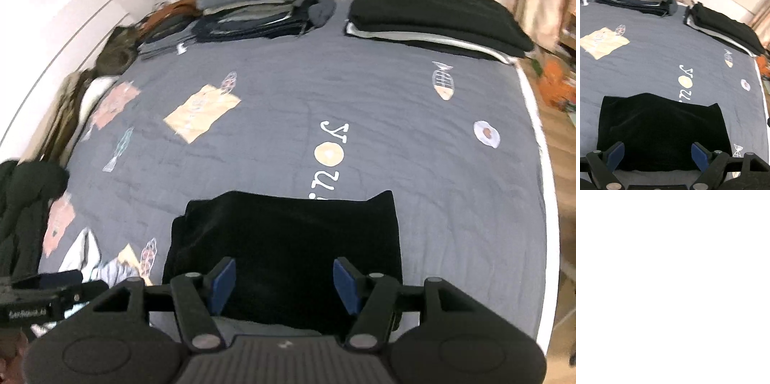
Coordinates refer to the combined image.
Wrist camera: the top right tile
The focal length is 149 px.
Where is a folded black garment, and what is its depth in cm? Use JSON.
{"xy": [661, 132], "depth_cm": 41.5}
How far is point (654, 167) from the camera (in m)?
0.400
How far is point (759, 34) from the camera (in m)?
1.402
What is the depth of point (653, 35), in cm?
67.7
